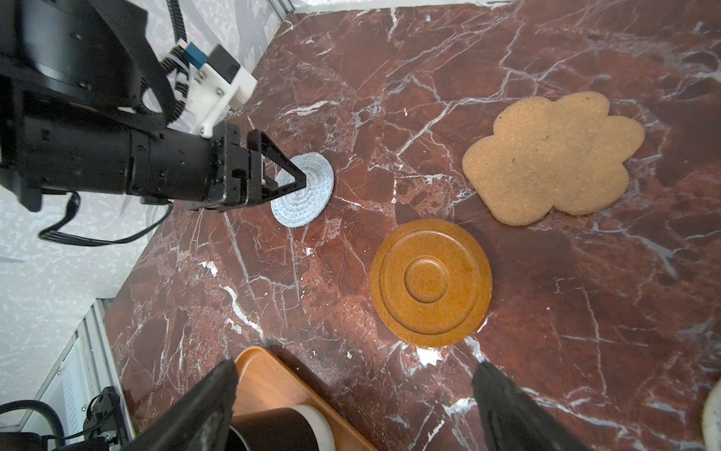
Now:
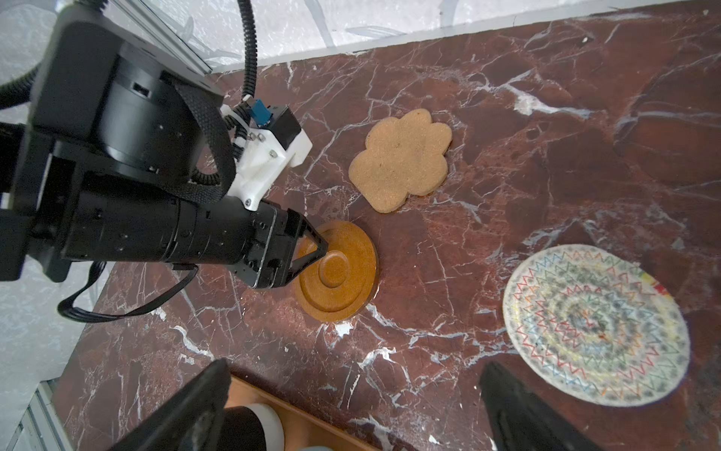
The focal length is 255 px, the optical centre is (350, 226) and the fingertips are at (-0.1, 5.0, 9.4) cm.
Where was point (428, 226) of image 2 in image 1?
[579, 259]
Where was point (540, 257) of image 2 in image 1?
out of view
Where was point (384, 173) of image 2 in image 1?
[518, 172]
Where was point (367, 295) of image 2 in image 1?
[471, 328]
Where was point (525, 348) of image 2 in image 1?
out of view
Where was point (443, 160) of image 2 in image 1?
[622, 172]
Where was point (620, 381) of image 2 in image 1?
out of view
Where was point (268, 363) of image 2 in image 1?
[325, 363]
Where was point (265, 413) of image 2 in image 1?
[316, 421]
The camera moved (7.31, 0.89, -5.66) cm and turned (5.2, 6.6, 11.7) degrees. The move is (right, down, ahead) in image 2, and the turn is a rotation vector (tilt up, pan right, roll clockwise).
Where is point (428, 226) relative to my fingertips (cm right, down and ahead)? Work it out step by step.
In image 1: (579, 259)
Lens distortion: small
With the camera's turn undone = (579, 259) rotated by (-5.2, -6.6, -11.7) degrees = (536, 238)
Parallax in x = 536 − 428 = 108 px
Pixels from centre = 536 − 350 = 186 px
Depth = (focal length × move right − pixels from centre × move ahead) / parallax = (255 × 7.31 − 186 × (-5.66)) / 108 = (1864.05 − (-1052.76)) / 108 = 2916.81 / 108 = 27.0 cm
Right of the camera = (x − centre x) × depth / focal length = (428 − 350) × 27.0 / 255 = 8.3 cm
Down from the camera = (y − centre y) × depth / focal length = (226 − 226) × 27.0 / 255 = 0.0 cm
From the fingertips = (right, down, depth) − fingertips = (8.3, 0.0, 27.0) − (-0.1, 5.0, 9.4) = (8.4, -5.0, 17.6) cm
If I closed now, would that point be between the fingertips? no
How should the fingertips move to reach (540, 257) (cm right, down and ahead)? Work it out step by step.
In image 1: out of view, so can't triangulate
Estimated depth ≈ 21.5 cm
Right of the camera ≈ 16.1 cm
Down from the camera ≈ 2.4 cm
From the fingertips = (right, down, depth) − fingertips = (16.1, 2.4, 21.5) − (-0.1, 5.0, 9.4) = (16.2, -2.6, 12.1) cm
If I closed now, would that point be between the fingertips? no
